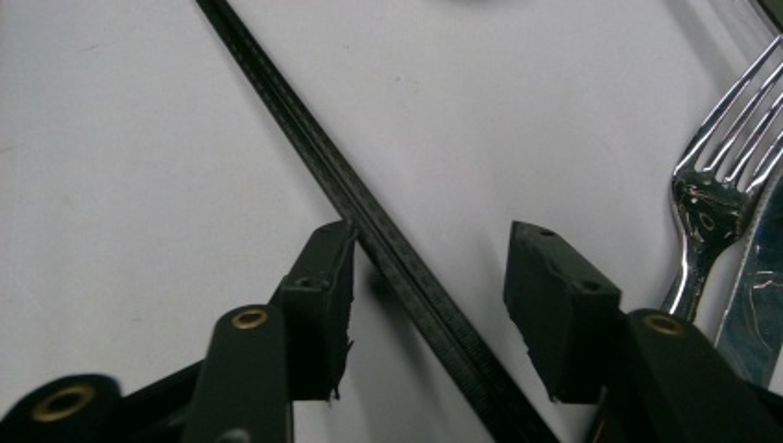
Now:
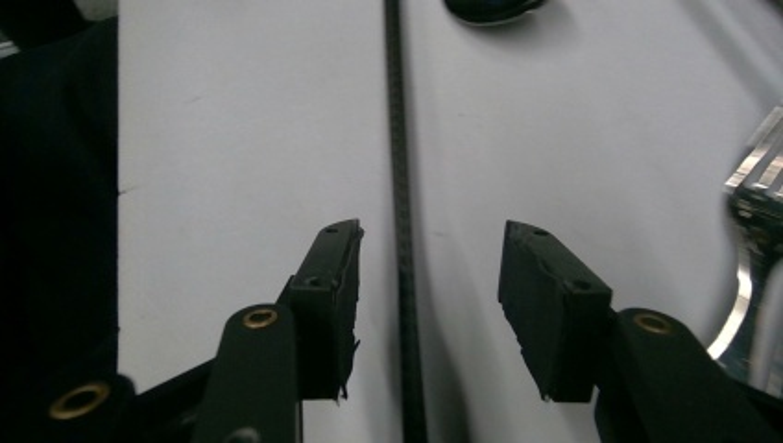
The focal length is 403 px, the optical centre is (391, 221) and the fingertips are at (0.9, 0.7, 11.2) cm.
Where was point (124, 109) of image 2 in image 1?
[2, 53]
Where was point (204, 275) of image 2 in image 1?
[89, 254]
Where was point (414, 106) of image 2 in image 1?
[348, 66]
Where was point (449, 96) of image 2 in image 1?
[387, 57]
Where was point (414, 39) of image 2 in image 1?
out of view
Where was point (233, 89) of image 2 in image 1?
[139, 37]
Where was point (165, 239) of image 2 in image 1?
[44, 210]
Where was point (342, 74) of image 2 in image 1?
[269, 27]
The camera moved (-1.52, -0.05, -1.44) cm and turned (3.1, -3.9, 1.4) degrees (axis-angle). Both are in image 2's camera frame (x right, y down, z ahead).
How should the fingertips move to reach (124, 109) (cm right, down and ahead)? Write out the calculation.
Same point in image 1: (2, 53)
Lens distortion: small
Without the rotation = (2, 53) rotated by (-3.1, 3.9, -1.4) degrees = (55, 95)
Shift in x = 55 - 124 = -69 px
Pixels from centre = 55 - 391 = -336 px
Depth = (focal length * move right - pixels from centre * move ahead) / shift = (403 * (-1.52) - (-336) * (-1.44)) / (-69) = (-612.56 - 483.84) / (-69) = -1096.4 / (-69) = 15.9 cm
Right of the camera = (x - centre x) * depth / focal length = (124 - 391) * 15.9 / 403 = -10.5 cm
Down from the camera = (y - centre y) * depth / focal length = (109 - 221) * 15.9 / 403 = -4.4 cm
From the fingertips = (right, down, depth) - fingertips = (-10.5, -4.4, 15.9) - (0.9, 0.7, 11.2) = (-11.4, -5.1, 4.7) cm
Between the fingers? no
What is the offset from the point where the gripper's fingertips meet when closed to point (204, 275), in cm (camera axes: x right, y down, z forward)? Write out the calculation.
Same point in image 1: (89, 254)
Lens distortion: small
Without the rotation = (89, 254) rotated by (-3.1, 3.9, -1.4) degrees = (129, 281)
Shift in x = 129 - 204 = -75 px
Pixels from centre = 129 - 391 = -262 px
Depth = (focal length * move right - pixels from centre * move ahead) / shift = (403 * (-1.52) - (-262) * (-1.44)) / (-75) = (-612.56 - 377.28) / (-75) = -989.84 / (-75) = 13.2 cm
Right of the camera = (x - centre x) * depth / focal length = (204 - 391) * 13.2 / 403 = -6.1 cm
Down from the camera = (y - centre y) * depth / focal length = (275 - 221) * 13.2 / 403 = 1.8 cm
From the fingertips = (right, down, depth) - fingertips = (-6.1, 1.8, 13.2) - (0.9, 0.7, 11.2) = (-7.0, 1.1, 2.0) cm
Between the fingers? no
